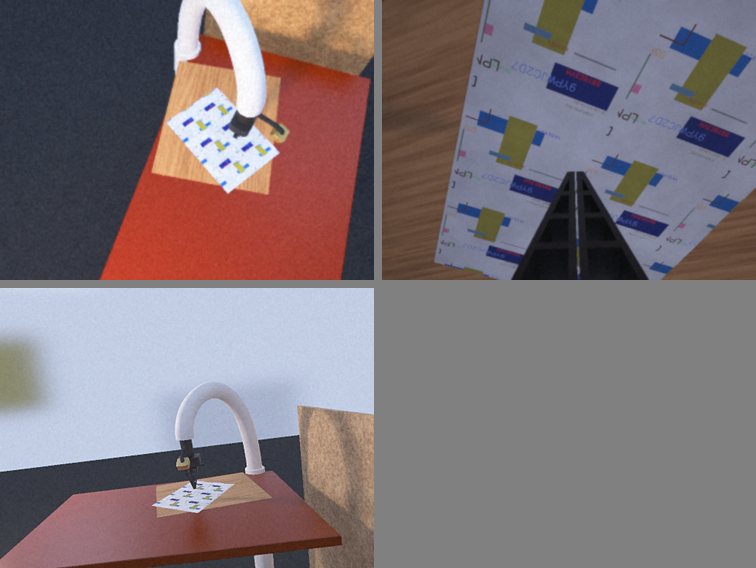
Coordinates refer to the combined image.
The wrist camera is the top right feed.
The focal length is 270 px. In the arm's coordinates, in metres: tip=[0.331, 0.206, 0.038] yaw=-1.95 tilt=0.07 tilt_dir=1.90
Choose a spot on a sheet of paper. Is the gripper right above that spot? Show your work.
Sheet of paper: pixel (606, 119)
Going straight down, the gripper lands at: (577, 142)
Gap right in the image ≈ 0.018 m
Gap up in the image ≈ 0.017 m
Image right, in the arm's axes = (cos(yaw), sin(yaw)) = (cos(-1.95), sin(-1.95)) = (-0.370, -0.929)
Image up, in the arm's axes = (-sin(yaw), cos(yaw)) = (0.929, -0.370)
Move = gap right × image right + gap up × image up = 0.018 × (-0.370, -0.929) + 0.017 × (0.929, -0.370) = (0.009, -0.023) m
Goal = tip + move = (0.331, 0.206) + (0.009, -0.023) = (0.340, 0.183) m
Length of the move = √(0.009² + (-0.023)²) = 0.025 m
Lined up (within 0.02 m)? 0.025 ≥ 0.02, so no
